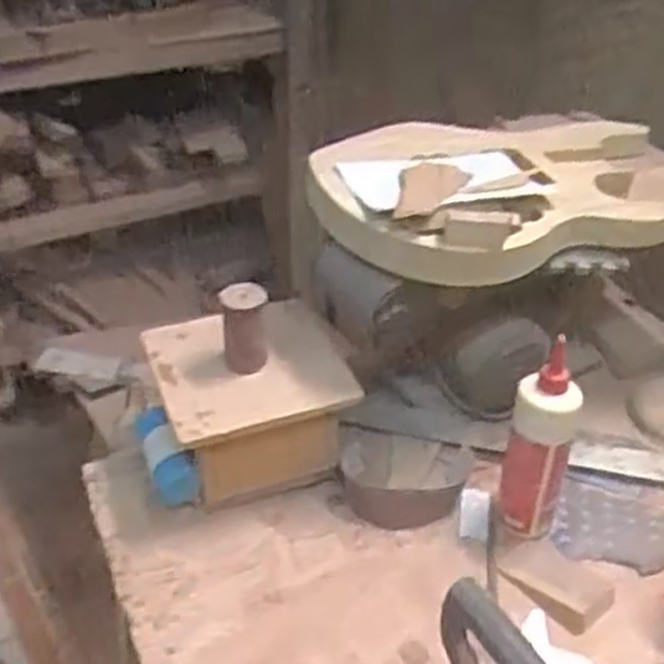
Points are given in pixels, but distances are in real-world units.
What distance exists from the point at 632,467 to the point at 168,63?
1199 mm

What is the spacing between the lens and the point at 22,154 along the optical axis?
165.6cm

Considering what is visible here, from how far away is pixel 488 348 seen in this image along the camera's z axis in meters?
1.10

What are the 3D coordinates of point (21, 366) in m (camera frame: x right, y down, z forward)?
(-0.645, 0.071, 1.870)

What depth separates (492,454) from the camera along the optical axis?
106.5 cm

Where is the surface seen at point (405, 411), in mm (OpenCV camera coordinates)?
(97, 104, 1179)

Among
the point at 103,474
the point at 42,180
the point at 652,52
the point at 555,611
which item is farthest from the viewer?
the point at 42,180

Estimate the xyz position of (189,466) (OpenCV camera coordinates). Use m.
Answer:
(-0.154, 0.145, 0.974)

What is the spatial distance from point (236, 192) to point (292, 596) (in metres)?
1.30

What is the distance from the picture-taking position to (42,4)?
55.33 inches

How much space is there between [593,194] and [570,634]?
48.6 cm

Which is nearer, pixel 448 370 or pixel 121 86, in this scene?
pixel 448 370

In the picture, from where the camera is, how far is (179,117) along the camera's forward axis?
1.89 metres

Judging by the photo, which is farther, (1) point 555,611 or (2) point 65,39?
(2) point 65,39

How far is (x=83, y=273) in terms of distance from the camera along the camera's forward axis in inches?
73.02

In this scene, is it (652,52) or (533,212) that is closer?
(533,212)

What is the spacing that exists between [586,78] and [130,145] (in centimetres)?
93.5

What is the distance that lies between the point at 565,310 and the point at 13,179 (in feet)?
3.58

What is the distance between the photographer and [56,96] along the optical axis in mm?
1611

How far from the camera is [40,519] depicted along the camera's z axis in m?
1.94

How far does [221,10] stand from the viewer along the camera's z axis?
1.76 metres

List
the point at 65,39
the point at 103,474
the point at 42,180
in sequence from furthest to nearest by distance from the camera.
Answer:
the point at 42,180, the point at 65,39, the point at 103,474

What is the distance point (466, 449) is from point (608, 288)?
1.084 feet
